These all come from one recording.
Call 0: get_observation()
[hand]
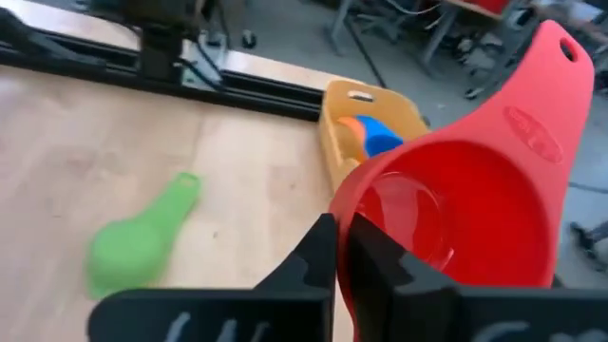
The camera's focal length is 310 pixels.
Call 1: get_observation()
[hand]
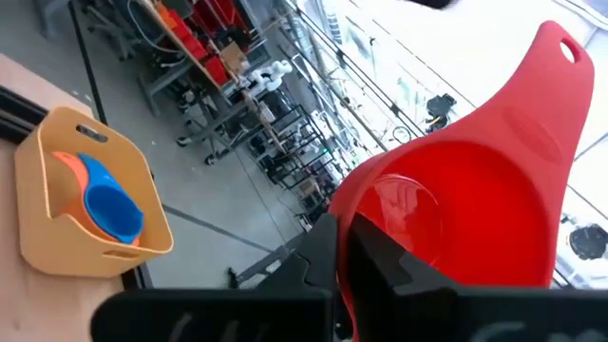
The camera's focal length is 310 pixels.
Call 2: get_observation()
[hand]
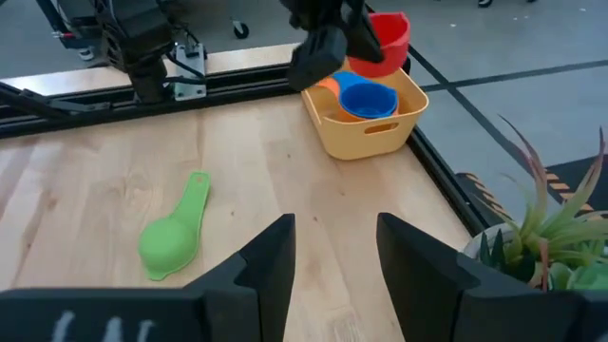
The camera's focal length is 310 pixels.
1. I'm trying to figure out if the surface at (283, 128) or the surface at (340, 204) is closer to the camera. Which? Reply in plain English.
The surface at (340, 204), it seems.
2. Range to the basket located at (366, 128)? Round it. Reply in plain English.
Around 38 cm.
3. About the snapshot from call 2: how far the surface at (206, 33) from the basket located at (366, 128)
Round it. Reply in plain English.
About 253 cm.
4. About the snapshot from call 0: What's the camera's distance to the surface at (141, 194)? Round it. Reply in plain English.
Around 31 cm.
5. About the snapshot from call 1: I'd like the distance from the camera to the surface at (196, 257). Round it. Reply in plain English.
Its depth is about 234 cm.
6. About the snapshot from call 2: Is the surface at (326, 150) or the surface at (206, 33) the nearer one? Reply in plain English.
Closer: the surface at (326, 150)
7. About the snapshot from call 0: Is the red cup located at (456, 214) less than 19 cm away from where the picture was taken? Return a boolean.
True
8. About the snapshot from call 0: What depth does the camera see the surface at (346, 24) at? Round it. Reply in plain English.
375 cm.
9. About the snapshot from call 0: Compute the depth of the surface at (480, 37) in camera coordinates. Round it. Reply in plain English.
Close to 344 cm.
